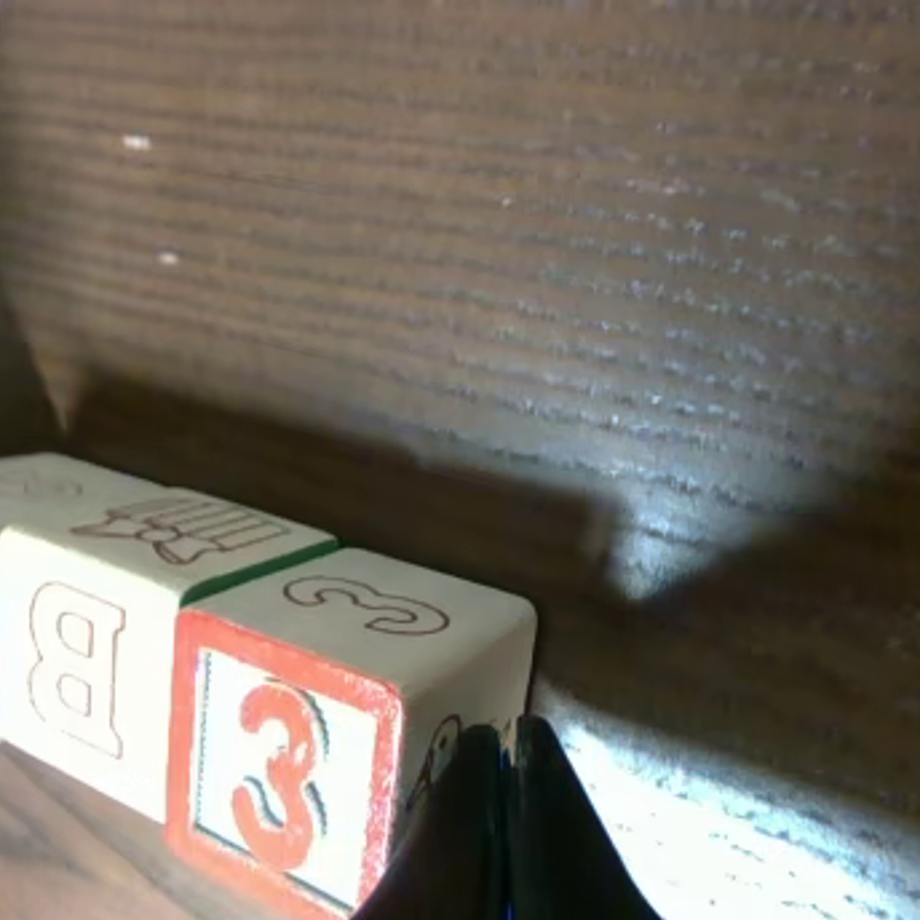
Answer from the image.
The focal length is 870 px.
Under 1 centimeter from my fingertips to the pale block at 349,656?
nope

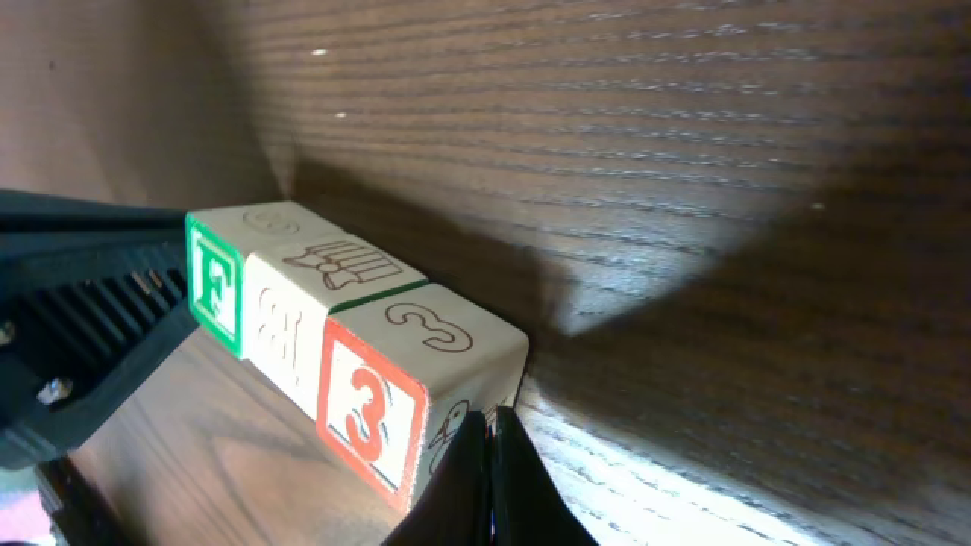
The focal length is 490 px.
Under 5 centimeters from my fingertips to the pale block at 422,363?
yep

